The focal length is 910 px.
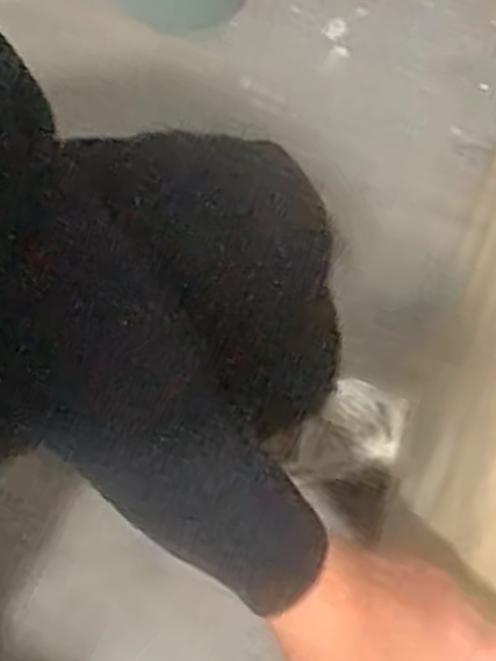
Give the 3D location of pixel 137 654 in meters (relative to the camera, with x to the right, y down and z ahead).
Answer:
(-0.097, 0.279, 0.825)

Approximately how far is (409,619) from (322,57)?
752 millimetres

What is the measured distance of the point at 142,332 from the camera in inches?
17.02

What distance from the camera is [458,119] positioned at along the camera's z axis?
0.978 meters

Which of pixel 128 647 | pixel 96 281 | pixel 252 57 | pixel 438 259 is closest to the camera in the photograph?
pixel 96 281

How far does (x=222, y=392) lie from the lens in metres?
0.437

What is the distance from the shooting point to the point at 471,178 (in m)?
0.956

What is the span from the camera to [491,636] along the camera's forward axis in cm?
43.9

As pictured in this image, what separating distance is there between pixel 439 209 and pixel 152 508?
2.025 feet

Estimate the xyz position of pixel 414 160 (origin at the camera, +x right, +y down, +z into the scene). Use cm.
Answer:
(18.1, -18.4, 97.6)

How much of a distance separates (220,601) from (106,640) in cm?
10.6

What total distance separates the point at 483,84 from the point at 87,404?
2.407ft

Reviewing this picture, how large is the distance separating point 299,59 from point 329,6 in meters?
0.080

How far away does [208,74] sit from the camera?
1.047 metres

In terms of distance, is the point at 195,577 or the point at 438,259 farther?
the point at 438,259

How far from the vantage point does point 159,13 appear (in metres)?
1.077

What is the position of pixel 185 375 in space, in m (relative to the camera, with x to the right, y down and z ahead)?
(-0.030, 0.021, 0.435)

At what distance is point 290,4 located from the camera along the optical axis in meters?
1.052

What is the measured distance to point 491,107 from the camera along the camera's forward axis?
96.8 centimetres

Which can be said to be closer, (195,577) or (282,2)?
(195,577)

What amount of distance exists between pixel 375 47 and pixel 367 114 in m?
0.088

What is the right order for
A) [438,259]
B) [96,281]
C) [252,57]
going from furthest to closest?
1. [252,57]
2. [438,259]
3. [96,281]
